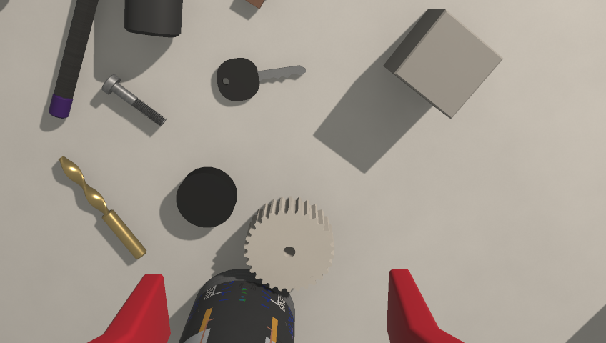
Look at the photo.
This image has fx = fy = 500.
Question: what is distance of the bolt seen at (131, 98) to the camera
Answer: 279 millimeters

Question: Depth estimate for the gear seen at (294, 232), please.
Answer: 289 millimeters

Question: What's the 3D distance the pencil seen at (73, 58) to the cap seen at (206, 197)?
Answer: 105 millimeters

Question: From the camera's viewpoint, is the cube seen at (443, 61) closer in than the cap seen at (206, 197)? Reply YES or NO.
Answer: YES

